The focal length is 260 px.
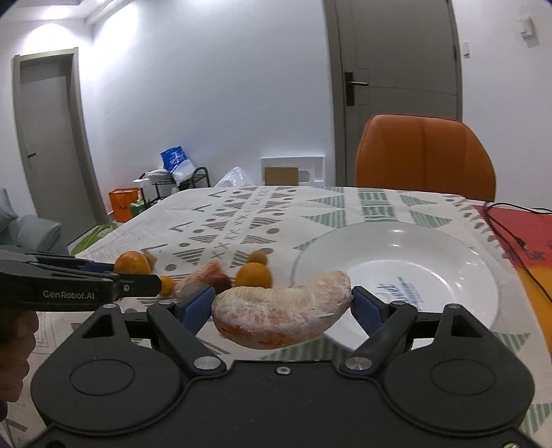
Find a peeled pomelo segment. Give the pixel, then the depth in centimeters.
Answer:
[281, 311], 12.1 centimeters

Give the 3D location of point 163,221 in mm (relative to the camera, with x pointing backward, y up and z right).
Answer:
(-476, 13, -241)

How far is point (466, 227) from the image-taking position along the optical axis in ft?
1.10

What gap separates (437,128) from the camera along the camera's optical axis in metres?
0.68

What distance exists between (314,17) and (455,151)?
4.401 ft

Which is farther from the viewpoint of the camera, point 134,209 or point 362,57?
point 134,209

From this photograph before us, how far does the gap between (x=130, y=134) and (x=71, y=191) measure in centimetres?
89.8

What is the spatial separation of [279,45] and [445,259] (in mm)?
1739

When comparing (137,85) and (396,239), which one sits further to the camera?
(137,85)

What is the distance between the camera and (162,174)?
193.2 centimetres

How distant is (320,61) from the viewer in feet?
4.66

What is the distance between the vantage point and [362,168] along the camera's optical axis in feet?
2.24

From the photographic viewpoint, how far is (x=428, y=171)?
0.71 m

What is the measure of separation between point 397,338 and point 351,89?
1.72 metres

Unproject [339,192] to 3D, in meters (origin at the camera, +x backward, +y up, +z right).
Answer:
(-0.521, 0.073, 0.116)

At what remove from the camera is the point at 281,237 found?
36.9 cm

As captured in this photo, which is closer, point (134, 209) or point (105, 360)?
point (105, 360)

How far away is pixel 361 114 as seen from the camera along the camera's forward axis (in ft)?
4.98

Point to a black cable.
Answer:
[521, 243]
